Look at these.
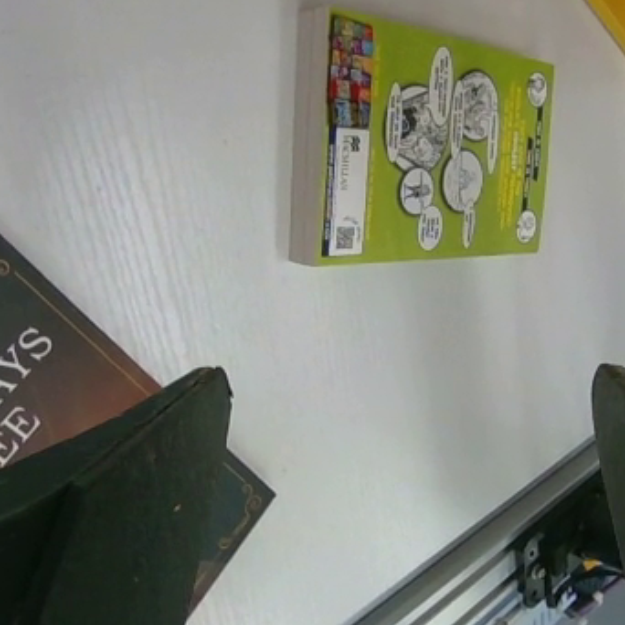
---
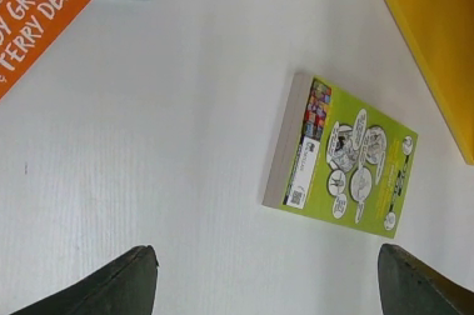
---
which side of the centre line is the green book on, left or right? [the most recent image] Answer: Right.
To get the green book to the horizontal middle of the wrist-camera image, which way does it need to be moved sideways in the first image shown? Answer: Left.
